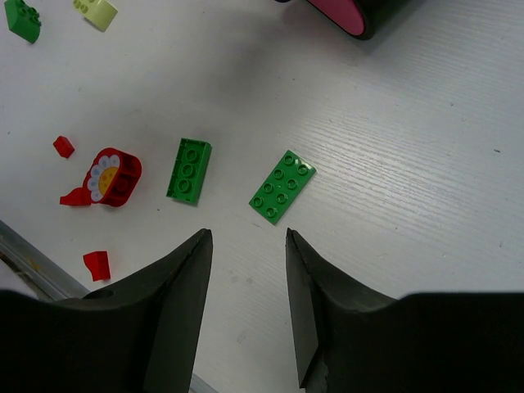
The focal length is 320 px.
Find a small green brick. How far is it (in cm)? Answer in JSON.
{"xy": [24, 24], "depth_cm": 43.2}
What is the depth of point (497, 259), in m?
0.242
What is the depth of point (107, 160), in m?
0.338
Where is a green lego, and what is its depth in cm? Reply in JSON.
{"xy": [291, 173], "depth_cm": 29.6}
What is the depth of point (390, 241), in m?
0.267
